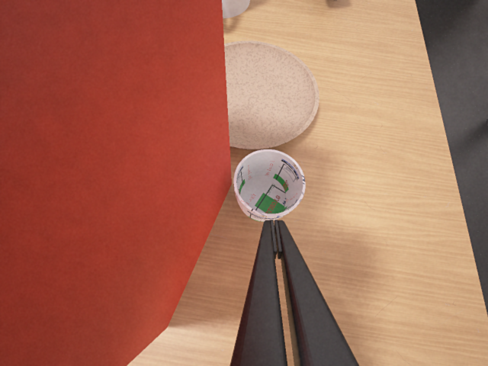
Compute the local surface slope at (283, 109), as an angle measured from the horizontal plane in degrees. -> 0
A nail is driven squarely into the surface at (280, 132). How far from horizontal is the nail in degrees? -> 63
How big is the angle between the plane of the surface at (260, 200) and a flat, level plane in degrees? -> 0
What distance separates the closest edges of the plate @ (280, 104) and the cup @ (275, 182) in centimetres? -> 1.6
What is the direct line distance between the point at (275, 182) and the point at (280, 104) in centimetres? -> 8.8
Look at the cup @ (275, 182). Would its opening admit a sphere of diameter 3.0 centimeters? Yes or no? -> yes
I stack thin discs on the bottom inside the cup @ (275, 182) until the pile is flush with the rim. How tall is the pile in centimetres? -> 3.8
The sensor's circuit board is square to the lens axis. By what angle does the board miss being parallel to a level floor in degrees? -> 21
